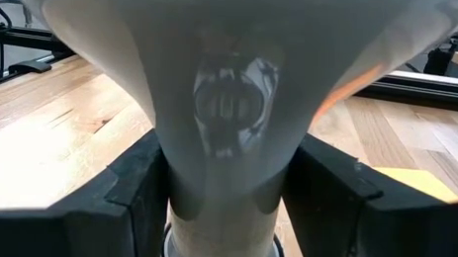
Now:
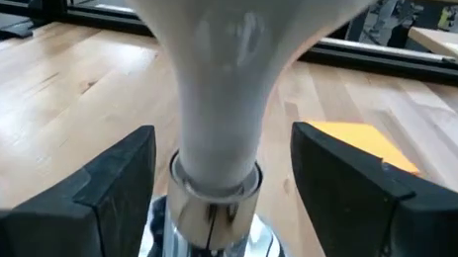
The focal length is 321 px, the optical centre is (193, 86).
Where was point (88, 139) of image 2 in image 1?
hidden
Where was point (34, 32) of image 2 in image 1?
[52, 65]
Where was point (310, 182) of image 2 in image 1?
on the gripper
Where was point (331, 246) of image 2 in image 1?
on the gripper
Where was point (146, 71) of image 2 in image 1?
hidden
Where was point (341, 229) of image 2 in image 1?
on the gripper
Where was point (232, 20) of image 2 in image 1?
moved
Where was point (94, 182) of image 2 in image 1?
on the gripper
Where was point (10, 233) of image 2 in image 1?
on the gripper
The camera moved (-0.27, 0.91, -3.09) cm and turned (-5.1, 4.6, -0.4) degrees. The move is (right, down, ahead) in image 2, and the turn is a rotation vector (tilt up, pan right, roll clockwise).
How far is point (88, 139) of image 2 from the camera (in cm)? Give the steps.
In image 1: hidden, so can't triangulate
Depth by eye: about 27.1 cm
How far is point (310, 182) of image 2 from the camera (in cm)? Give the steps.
In image 1: it moves with the camera, so can't triangulate
Depth by eye: about 9.0 cm
